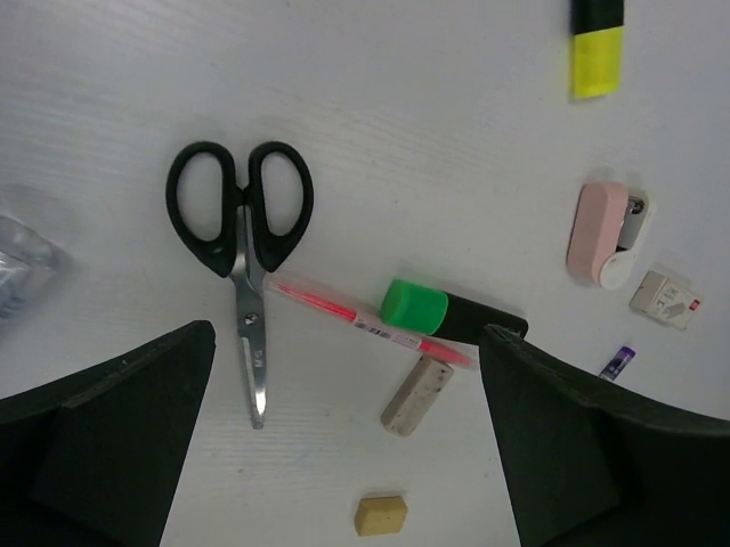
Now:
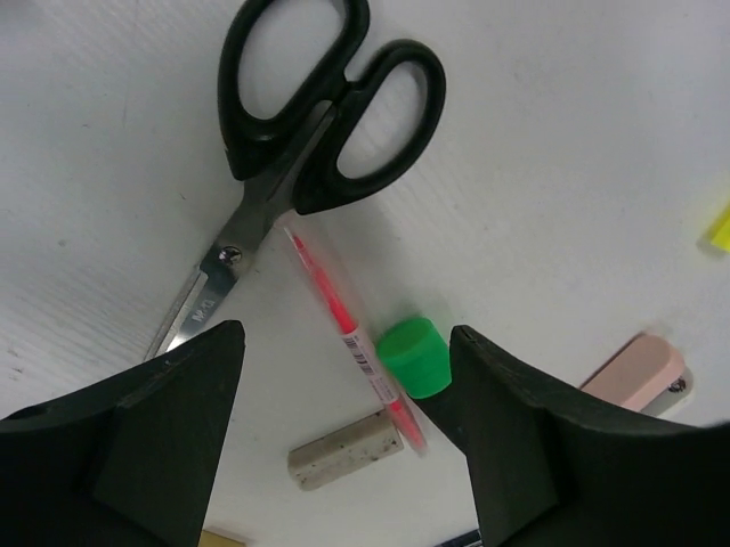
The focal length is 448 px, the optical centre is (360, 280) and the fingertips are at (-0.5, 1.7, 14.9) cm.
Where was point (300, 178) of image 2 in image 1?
[257, 253]
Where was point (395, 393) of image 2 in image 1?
[417, 339]
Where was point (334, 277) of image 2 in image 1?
[320, 292]
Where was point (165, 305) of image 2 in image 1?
[238, 373]
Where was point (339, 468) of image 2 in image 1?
[418, 409]
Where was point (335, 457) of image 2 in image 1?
[409, 402]
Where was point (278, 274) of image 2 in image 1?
[286, 310]
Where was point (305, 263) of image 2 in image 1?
[295, 297]
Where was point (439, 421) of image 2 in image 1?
[463, 338]
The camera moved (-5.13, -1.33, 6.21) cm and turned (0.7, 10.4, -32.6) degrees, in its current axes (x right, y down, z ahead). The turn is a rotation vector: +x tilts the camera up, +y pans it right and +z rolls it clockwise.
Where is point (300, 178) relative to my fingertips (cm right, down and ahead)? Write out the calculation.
In image 1: (257, 253)
Lens distortion: small
Corrected for the turn = (257, 253) rotated by (-0.7, -10.4, 32.6) degrees = (203, 180)
Disparity in x = 203 - 300 = -97 px
Pixels from centre = 203 - 360 = -157 px
Depth = (focal length · move right - pixels from centre · move ahead) / disparity = (448 · (-5.13) - (-157) · 6.21) / (-97) = (-2298.24 - (-974.97)) / (-97) = -1323.27 / (-97) = 13.6 cm
Right of the camera = (x - centre x) · depth / focal length = (300 - 360) · 13.6 / 448 = -1.8 cm
Down from the camera = (y - centre y) · depth / focal length = (178 - 280) · 13.6 / 448 = -3.1 cm
Offset = (right, down, depth) - fingertips = (-1.8, -3.1, 13.6) - (-0.5, 1.7, 14.9) = (-1.3, -4.8, -1.3) cm
Between the fingers? no
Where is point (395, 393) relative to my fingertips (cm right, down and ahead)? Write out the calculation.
In image 1: (417, 339)
Lens distortion: small
Corrected for the turn = (417, 339) rotated by (-0.7, -10.4, 32.6) degrees = (297, 343)
Disparity in x = 297 - 395 = -98 px
Pixels from centre = 297 - 360 = -63 px
Depth = (focal length · move right - pixels from centre · move ahead) / disparity = (448 · (-5.13) - (-63) · 6.21) / (-98) = (-2298.24 - (-391.23)) / (-98) = -1907.01 / (-98) = 19.5 cm
Right of the camera = (x - centre x) · depth / focal length = (395 - 360) · 19.5 / 448 = 1.5 cm
Down from the camera = (y - centre y) · depth / focal length = (393 - 280) · 19.5 / 448 = 4.9 cm
Offset = (right, down, depth) - fingertips = (1.5, 4.9, 19.5) - (-0.5, 1.7, 14.9) = (2.0, 3.2, 4.6) cm
Between the fingers? no
